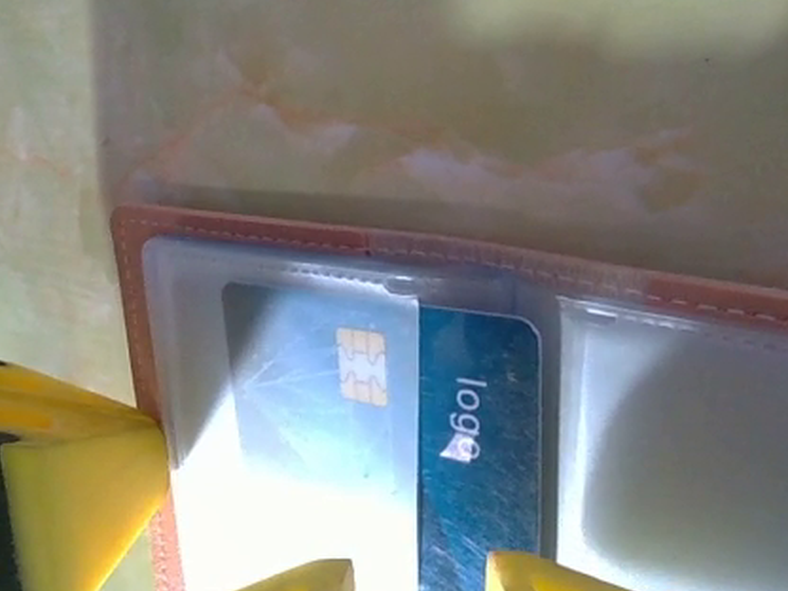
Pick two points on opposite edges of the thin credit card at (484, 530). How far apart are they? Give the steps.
Real size ≈ 1.8 cm
Edges: (419, 530), (538, 530)
Size in pixels = 538 − 419 = 119 px
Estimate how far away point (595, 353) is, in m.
0.093
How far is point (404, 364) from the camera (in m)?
0.104
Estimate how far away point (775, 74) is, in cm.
8.0
